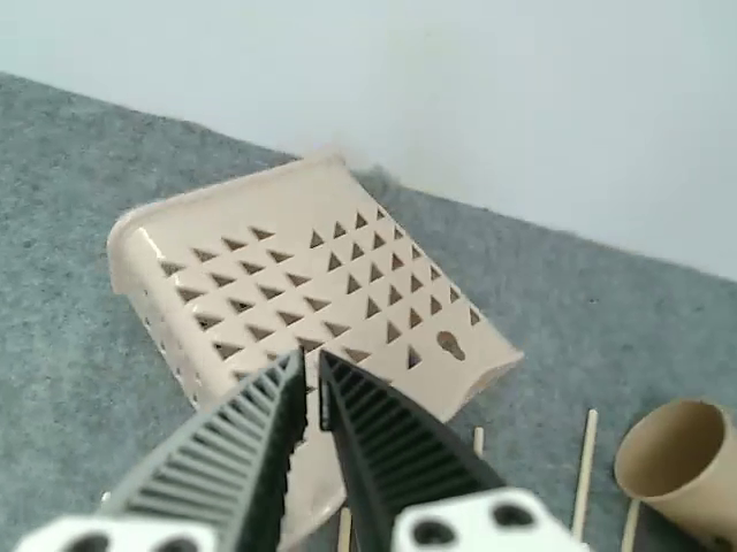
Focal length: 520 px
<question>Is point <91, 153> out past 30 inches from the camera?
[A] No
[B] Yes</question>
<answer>[A] No</answer>
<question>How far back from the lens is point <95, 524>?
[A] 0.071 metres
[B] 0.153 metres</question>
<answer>[A] 0.071 metres</answer>
